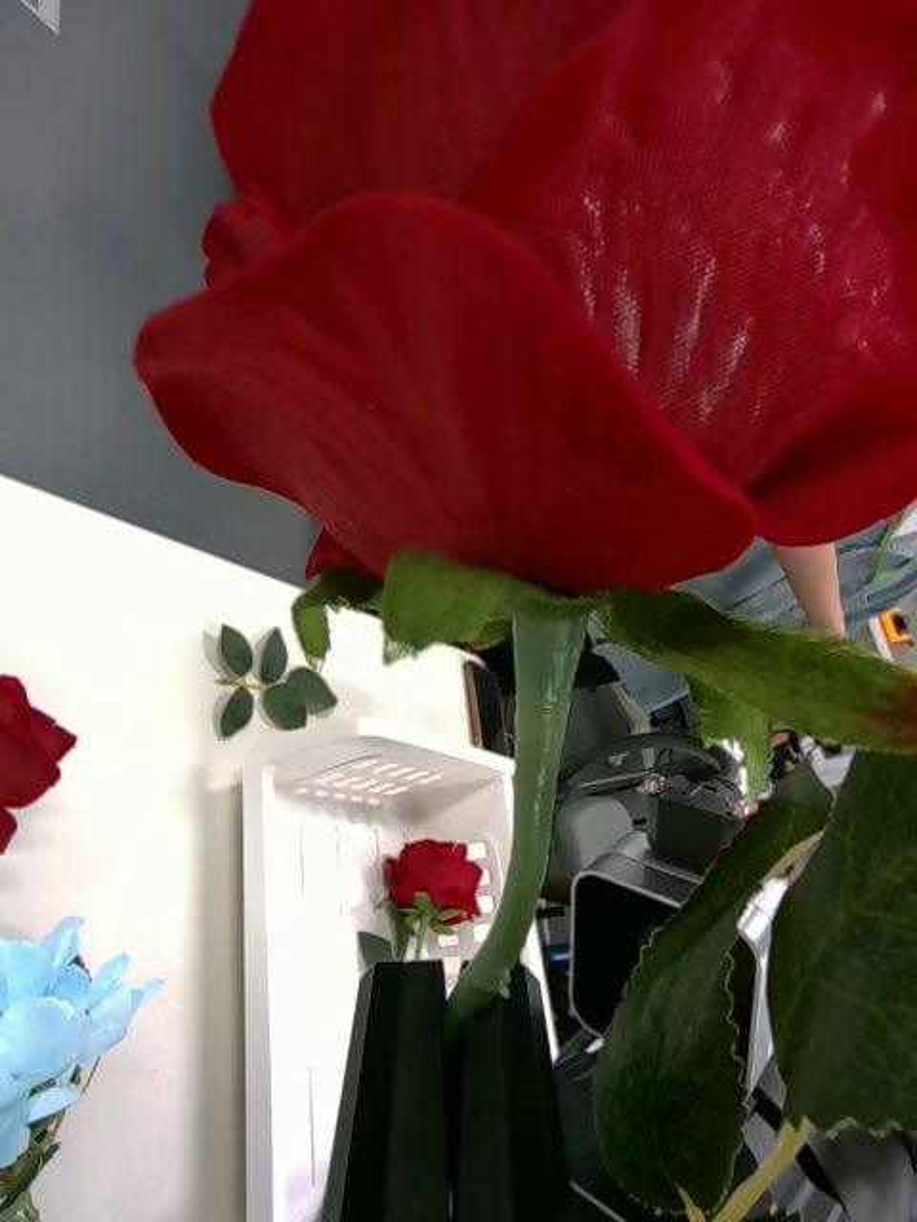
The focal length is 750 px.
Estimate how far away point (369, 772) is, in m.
0.636
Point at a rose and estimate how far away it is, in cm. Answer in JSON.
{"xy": [449, 881], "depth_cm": 65.4}
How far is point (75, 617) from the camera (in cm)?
50.5
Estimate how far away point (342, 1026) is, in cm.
58.6
